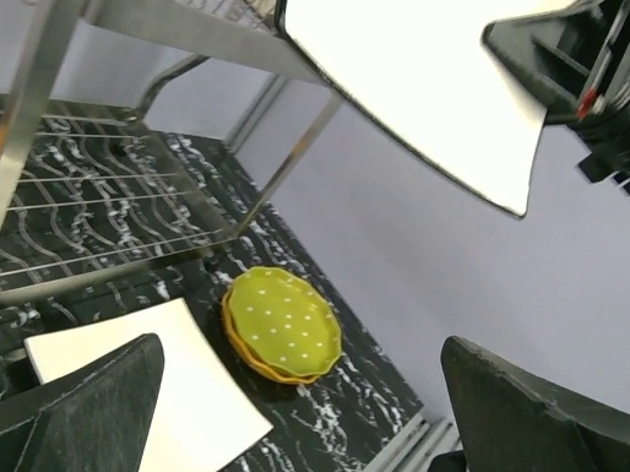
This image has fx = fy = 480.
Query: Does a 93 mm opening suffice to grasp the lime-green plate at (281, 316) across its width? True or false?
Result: False.
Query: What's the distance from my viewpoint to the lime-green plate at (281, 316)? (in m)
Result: 0.736
